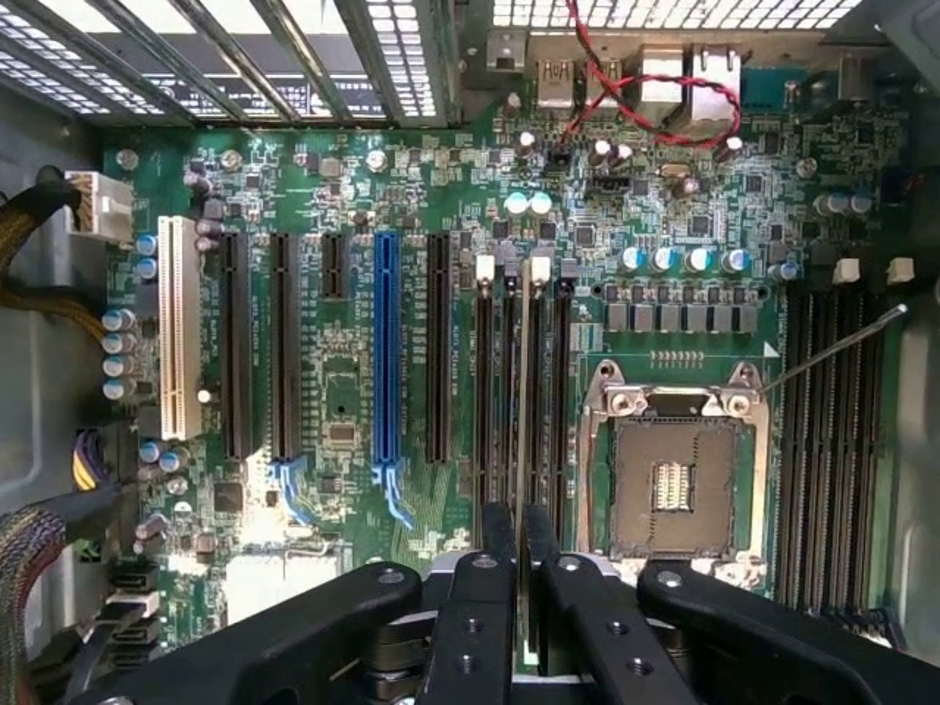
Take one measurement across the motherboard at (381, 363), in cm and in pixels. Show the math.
True span ≈ 27.5 cm
Opposite edges: (106, 388), (787, 327)
Span in the image = √((787 - 106)² + (388 - 327)²) = 684 px
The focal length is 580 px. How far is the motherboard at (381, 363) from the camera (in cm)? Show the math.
Depth = focal length · true span / span in the image = 580 · 27.5 / 684 = 23.3 cm
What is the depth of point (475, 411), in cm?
23.6
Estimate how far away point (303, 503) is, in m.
0.24
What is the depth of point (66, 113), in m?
0.22
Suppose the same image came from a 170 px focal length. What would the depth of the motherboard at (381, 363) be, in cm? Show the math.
Depth = focal length · true span / span in the image = 170 · 27.5 / 684 = 6.8 cm
